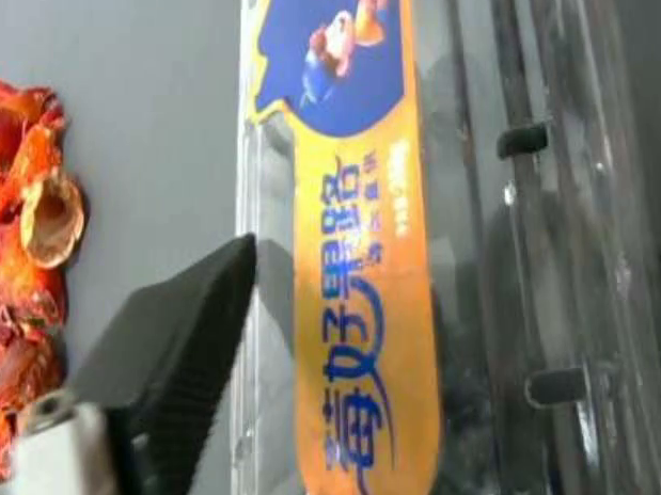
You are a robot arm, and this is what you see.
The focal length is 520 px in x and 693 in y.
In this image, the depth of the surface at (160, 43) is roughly 270 millimeters.
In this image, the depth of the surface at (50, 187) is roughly 269 millimeters.
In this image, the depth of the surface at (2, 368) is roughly 238 millimeters.
